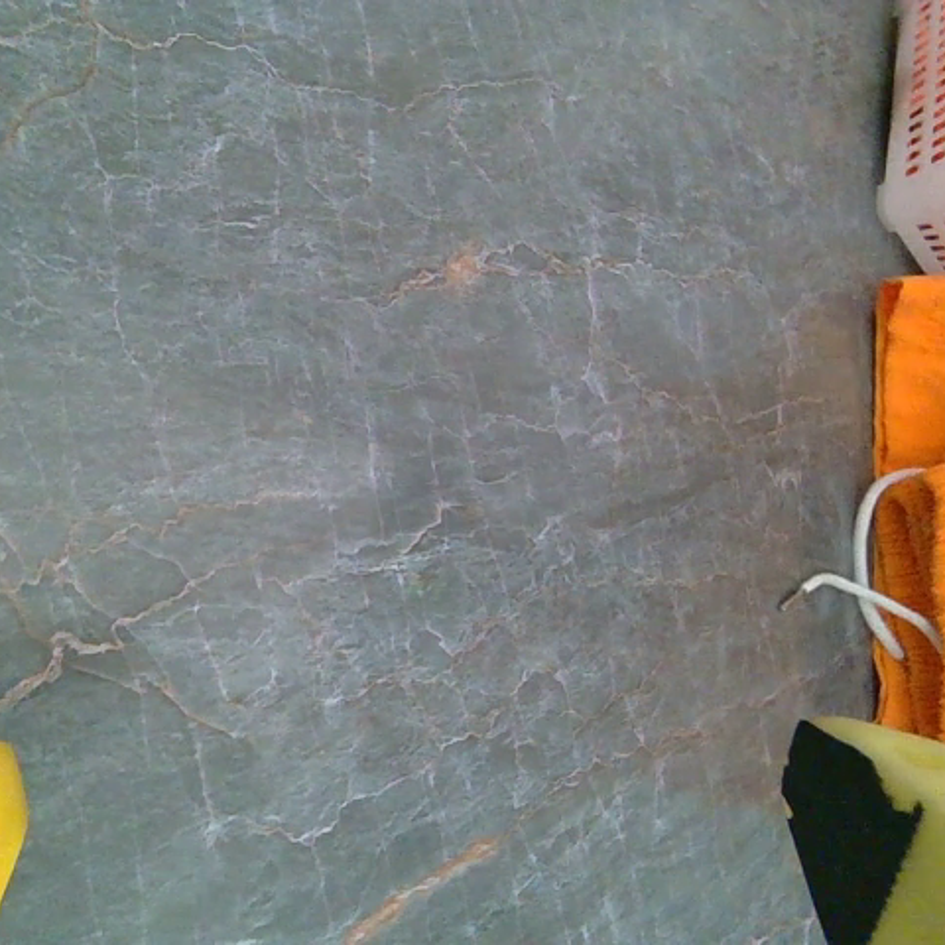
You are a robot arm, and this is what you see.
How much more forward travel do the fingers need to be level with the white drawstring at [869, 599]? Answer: 25.0cm.
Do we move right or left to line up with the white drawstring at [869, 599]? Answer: Right.
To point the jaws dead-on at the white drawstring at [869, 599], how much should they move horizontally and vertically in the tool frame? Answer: 23.2cm right / 15.0cm down.
